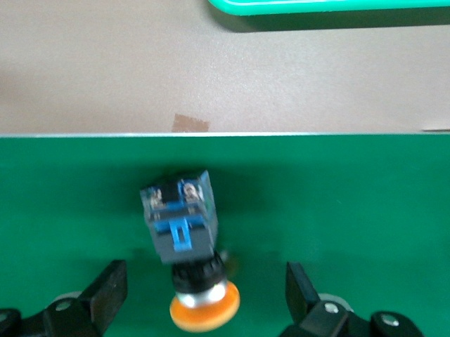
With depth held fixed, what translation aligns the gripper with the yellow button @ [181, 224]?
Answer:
Left: 12 millimetres; up: 36 millimetres.
